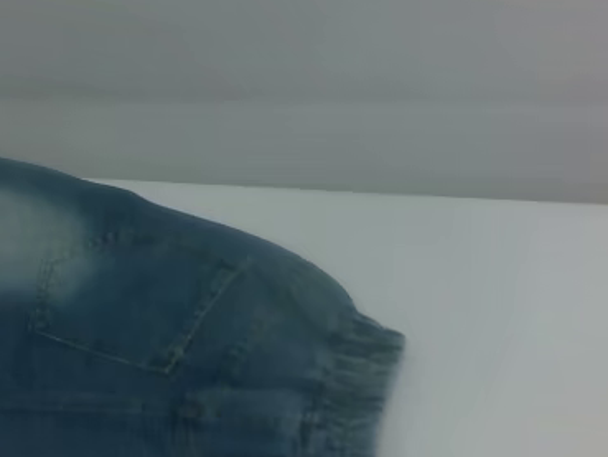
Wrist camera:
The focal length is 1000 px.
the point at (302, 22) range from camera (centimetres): 80.4
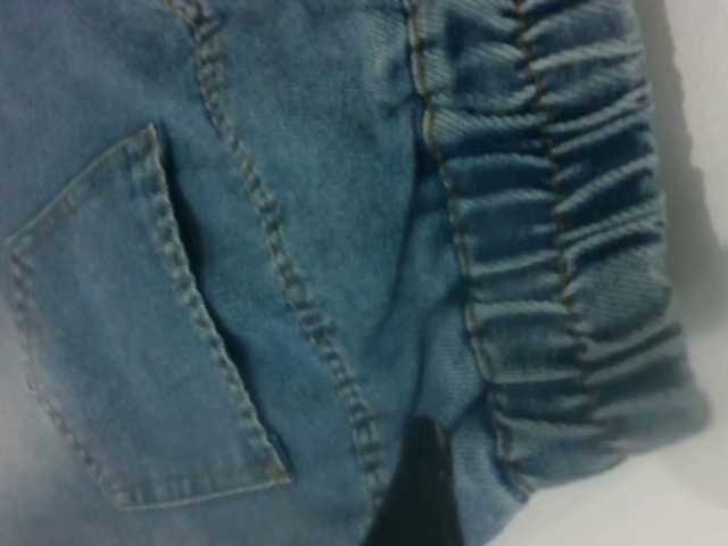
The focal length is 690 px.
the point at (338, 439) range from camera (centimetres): 19.0
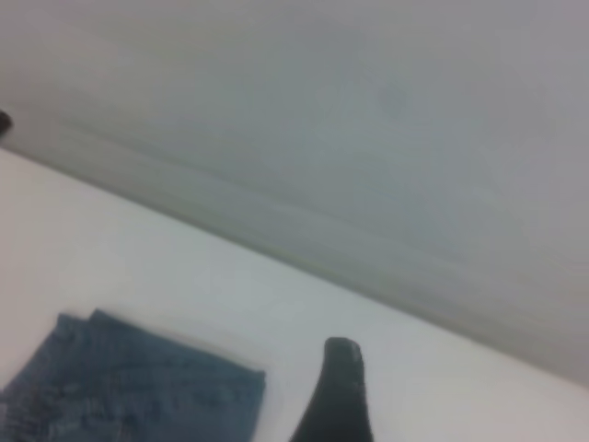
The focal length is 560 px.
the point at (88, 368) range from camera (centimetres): 63.9
